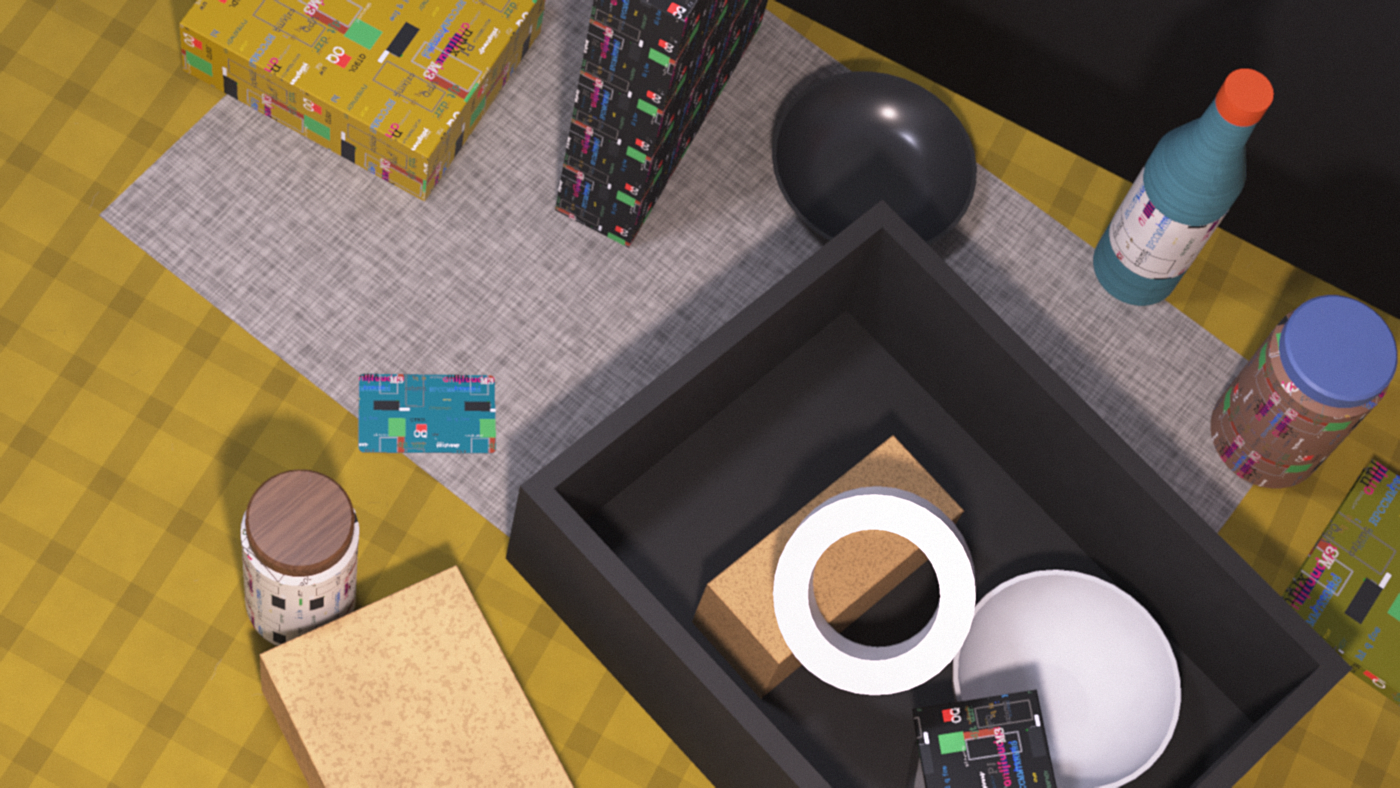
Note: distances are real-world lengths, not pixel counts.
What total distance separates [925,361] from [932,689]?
0.21 metres

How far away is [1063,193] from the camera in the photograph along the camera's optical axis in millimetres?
1752

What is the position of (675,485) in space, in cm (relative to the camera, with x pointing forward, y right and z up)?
(161.8, -1.5, -5.8)

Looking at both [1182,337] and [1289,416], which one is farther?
[1182,337]

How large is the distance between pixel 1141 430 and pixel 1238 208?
0.56 m

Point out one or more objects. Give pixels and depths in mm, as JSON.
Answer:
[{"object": "bottle", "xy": [1181, 195], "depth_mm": 1595}, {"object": "jar", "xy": [1304, 391], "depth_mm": 1562}]

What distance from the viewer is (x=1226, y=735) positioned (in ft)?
5.25

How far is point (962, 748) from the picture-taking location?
1.49 metres

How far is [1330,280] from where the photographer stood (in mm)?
2214

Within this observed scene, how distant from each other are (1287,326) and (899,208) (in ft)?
0.94

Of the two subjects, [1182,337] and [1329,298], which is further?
[1182,337]

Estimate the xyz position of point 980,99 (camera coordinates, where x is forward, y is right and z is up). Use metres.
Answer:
(2.236, 0.245, 0.257)

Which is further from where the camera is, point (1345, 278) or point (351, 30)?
point (1345, 278)

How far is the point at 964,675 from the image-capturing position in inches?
61.64

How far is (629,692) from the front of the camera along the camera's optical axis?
155.9 centimetres

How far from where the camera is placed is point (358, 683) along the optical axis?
57.86 inches

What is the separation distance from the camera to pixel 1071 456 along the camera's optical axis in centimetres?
157.6

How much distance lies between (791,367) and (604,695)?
256 millimetres
